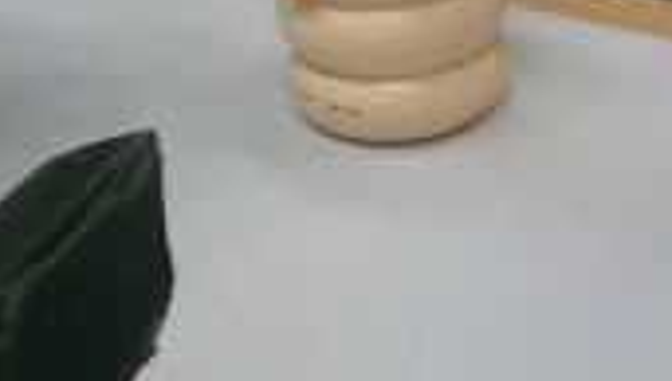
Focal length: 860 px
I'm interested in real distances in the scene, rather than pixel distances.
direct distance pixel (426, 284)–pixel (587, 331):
5.8 centimeters
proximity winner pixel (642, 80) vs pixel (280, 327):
pixel (280, 327)
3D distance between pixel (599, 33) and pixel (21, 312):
41.9 centimeters
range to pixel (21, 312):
7.0 centimeters
